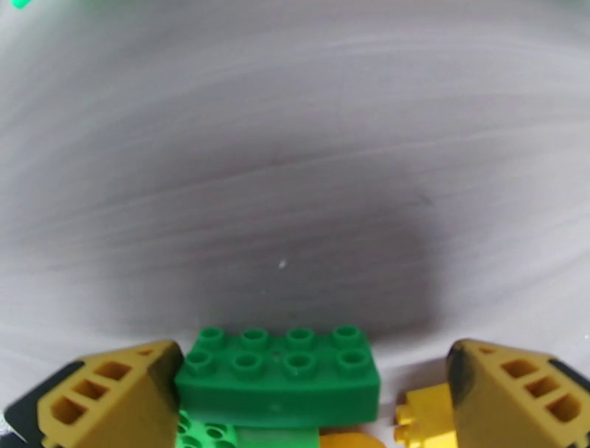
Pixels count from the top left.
If a vertical line swept across the image from left to right, which would it hit last: the yellow lego at (425, 418) or the green lego at (302, 379)?
the yellow lego
Suppose the yellow lego at (425, 418) is moved to where the green lego at (302, 379) now sits. Which way does it go in the image, right or left?
left
